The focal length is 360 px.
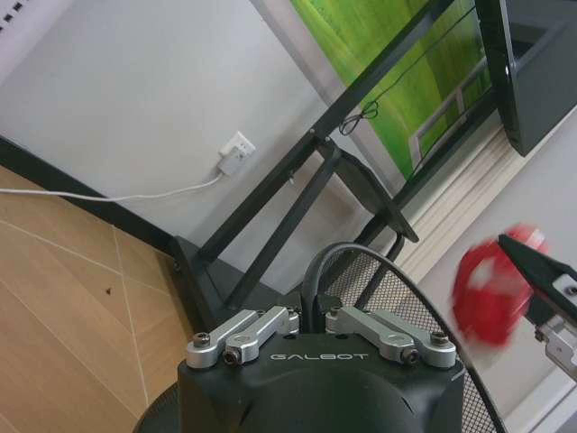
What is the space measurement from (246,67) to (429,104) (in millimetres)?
755

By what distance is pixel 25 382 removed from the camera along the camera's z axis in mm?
443

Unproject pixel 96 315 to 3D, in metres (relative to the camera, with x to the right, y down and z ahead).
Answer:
(-0.354, 0.170, 0.644)

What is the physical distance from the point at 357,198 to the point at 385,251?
0.26 m

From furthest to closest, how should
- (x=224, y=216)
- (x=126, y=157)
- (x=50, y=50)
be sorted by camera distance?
(x=224, y=216), (x=126, y=157), (x=50, y=50)

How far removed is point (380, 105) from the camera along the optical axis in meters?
1.24

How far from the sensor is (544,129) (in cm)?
137.7

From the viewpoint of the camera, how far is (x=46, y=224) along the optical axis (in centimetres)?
75.3

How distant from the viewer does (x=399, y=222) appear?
113.0 cm

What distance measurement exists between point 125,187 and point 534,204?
1626mm

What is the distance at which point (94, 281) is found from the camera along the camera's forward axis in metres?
0.72

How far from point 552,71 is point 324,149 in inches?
34.26

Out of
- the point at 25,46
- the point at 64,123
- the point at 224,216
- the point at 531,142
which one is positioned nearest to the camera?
the point at 25,46

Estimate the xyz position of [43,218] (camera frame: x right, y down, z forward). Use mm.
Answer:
(-531, -7, 759)

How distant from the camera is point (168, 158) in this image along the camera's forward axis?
0.97 m

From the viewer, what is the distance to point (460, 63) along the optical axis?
4.311ft

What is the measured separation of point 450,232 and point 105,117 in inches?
54.91

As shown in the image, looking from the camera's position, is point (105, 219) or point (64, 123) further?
point (105, 219)

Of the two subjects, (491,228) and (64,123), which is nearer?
(64,123)

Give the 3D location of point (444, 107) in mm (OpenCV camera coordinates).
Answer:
(609, -450, 1390)

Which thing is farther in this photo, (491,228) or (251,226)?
(491,228)

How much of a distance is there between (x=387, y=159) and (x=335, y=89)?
391 millimetres

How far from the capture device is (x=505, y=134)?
1.43 m
